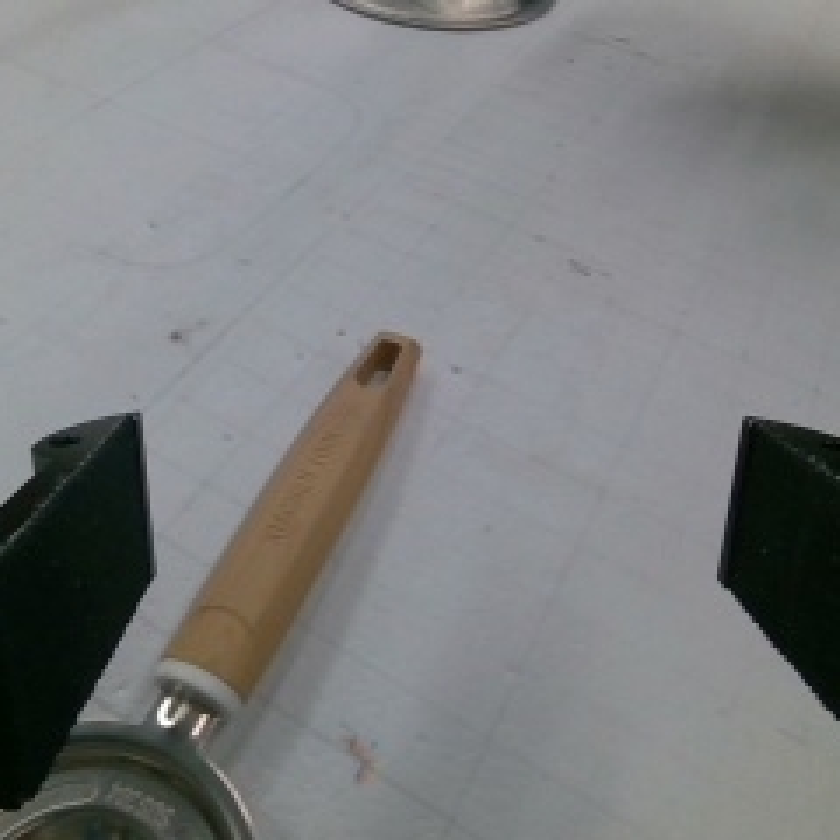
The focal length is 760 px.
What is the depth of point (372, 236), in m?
0.28
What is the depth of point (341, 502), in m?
0.19
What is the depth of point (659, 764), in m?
0.17
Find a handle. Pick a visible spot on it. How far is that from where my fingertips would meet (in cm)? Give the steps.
Where the fingertips would meet: pixel (429, 470), depth ≈ 11.4 cm
Handle: pixel (246, 603), depth ≈ 16.7 cm
Ahead = object depth − fingertip depth = 16.7 − 11.4 = 5.3 cm
Right of the fingertips ≈ -3.5 cm
Down from the fingertips ≈ 3.3 cm
Distance = √(ahead² + right² + down²) = √(5.3² + (-3.5)² + 3.3²) = 7.2 cm
